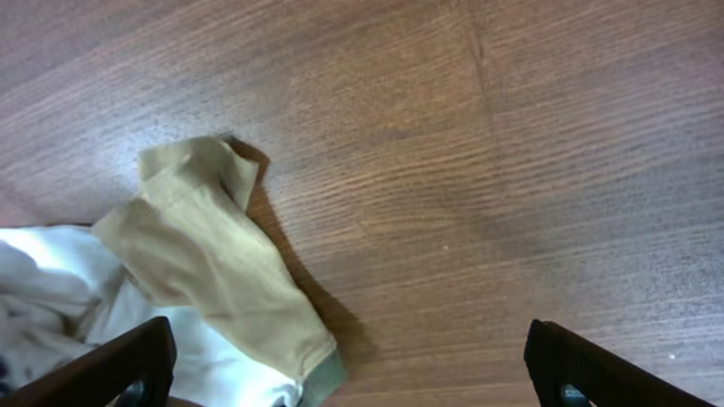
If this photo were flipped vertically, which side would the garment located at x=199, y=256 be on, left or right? left
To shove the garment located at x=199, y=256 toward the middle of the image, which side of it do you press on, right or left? left
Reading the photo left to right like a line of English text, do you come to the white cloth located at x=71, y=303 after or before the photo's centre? before
